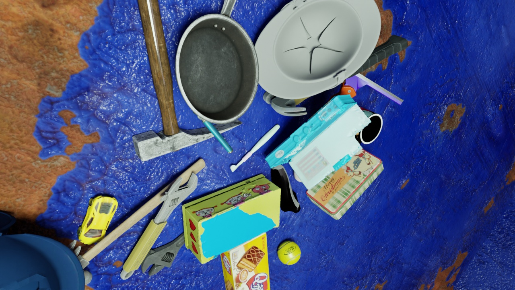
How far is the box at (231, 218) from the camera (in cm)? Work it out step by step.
Edge pixels: (184, 238), (280, 199)
Physical span ≈ 23.5 cm
Span in the image = √((280 − 184)² + (238 − 199)²) = 104 px
Focal length ≈ 370 px
Depth = focal length × physical span ÷ span in the image = 370 × 23.5 ÷ 104 = 83.6 cm
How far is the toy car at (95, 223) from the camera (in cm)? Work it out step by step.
Edge pixels: (107, 196), (85, 244)
Physical span ≈ 9.9 cm
Span in the image = √((107 − 85)² + (244 − 196)²) = 53 px
Depth = focal length × physical span ÷ span in the image = 370 × 9.9 ÷ 53 = 69.1 cm
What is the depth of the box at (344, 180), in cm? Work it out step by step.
Edge pixels: (370, 153), (320, 208)
Physical span ≈ 20.6 cm
Span in the image = √((370 − 320)² + (208 − 153)²) = 74 px
Depth = focal length × physical span ÷ span in the image = 370 × 20.6 ÷ 74 = 103.0 cm
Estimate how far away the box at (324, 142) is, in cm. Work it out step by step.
Edge pixels: (270, 167), (351, 97)
Physical span ≈ 23.8 cm
Span in the image = √((351 − 270)² + (167 − 97)²) = 107 px
Depth = focal length × physical span ÷ span in the image = 370 × 23.8 ÷ 107 = 82.3 cm
